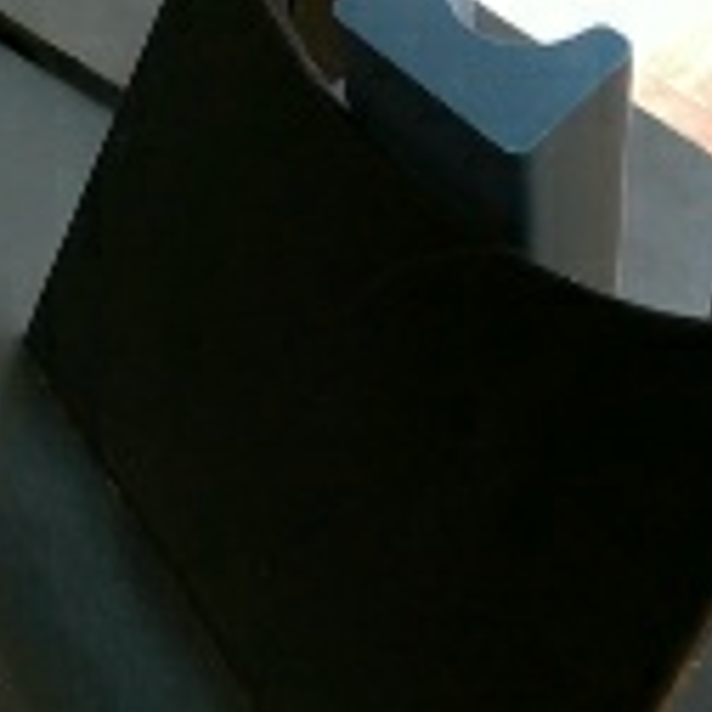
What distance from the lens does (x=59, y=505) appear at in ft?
0.43

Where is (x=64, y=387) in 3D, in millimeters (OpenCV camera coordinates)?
(-50, 4, 158)

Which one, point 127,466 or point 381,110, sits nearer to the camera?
point 381,110

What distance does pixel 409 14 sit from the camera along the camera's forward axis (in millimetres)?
125

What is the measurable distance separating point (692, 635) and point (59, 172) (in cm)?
22.6

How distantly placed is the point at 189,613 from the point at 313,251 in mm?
43

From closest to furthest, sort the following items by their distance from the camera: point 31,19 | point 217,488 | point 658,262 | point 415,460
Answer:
point 415,460 < point 217,488 < point 31,19 < point 658,262

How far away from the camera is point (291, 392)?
128 mm

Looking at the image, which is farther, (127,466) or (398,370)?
(127,466)

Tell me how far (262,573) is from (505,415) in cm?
4.1

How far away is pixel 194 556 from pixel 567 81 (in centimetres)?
7.4

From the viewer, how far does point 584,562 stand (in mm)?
98

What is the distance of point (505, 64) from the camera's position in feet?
0.39

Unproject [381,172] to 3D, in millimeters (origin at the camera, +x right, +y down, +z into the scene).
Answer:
(4, -19, 124)

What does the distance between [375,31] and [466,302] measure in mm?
33

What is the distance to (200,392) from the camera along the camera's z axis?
13.9 cm

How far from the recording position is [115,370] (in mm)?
151

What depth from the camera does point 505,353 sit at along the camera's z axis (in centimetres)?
10.8

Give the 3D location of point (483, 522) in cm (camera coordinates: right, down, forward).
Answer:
(1.6, 1.5, 10.7)

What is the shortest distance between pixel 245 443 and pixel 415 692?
0.129 feet

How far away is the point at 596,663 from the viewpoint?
9.6 centimetres

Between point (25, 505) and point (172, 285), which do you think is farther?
point (172, 285)

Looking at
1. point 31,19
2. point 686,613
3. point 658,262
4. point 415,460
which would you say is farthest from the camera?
point 658,262
